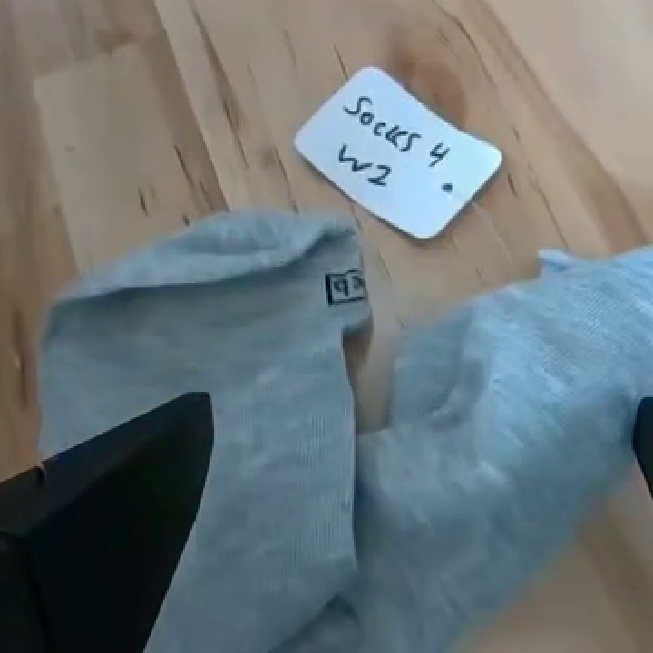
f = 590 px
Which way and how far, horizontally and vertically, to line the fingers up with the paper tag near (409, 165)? 1 millimetre left, 43 millimetres up
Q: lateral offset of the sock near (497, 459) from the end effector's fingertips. 13 millimetres right
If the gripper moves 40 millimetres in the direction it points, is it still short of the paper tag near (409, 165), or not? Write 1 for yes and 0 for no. 1
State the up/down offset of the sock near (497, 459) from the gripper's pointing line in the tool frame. 5 millimetres down
